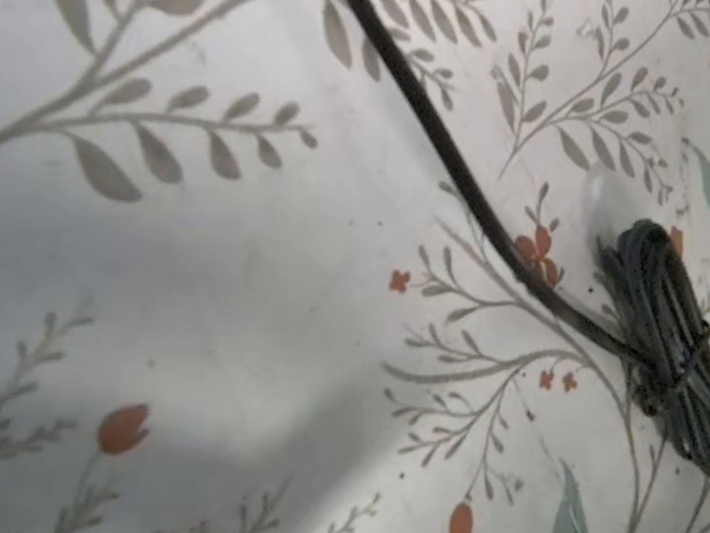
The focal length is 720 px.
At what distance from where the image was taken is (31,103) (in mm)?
104

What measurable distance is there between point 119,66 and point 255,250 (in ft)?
0.097

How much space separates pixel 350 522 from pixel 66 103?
72mm

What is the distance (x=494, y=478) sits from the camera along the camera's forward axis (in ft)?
0.449

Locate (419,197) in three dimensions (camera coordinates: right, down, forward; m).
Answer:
(0.013, -0.011, 0.131)

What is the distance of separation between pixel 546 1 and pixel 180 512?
0.373ft

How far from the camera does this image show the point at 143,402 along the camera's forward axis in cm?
10.8

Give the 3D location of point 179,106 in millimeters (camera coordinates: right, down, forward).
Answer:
(-24, -21, 112)

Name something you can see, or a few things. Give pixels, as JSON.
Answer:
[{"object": "thin cord", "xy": [370, 19]}]

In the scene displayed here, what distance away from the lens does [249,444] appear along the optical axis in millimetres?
115

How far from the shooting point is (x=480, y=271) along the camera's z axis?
137 millimetres

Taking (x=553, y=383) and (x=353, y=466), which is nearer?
(x=353, y=466)

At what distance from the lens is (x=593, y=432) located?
15.1 cm

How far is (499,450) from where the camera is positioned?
0.138 meters

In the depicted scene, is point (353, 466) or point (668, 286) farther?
point (668, 286)

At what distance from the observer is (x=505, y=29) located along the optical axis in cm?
14.3

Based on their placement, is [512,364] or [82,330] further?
[512,364]
